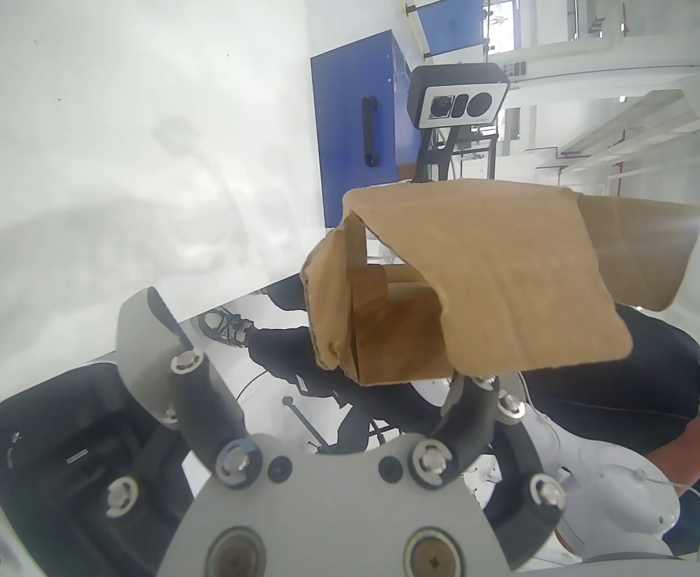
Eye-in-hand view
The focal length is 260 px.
pixel (543, 101) camera distance: 456 centimeters
depth excess of pixel (66, 483) over pixel (165, 88): 22 centimeters
greater camera distance (pixel (293, 355), pixel (331, 159)): Pixel (293, 355)
Distance (pixel (543, 101), pixel (447, 488)): 687 centimeters
viewer distance to pixel (447, 488): 5 centimeters
3D dist pixel (331, 159) to pixel (281, 148): 16 centimeters
pixel (281, 148) z distance from camera: 46 centimeters
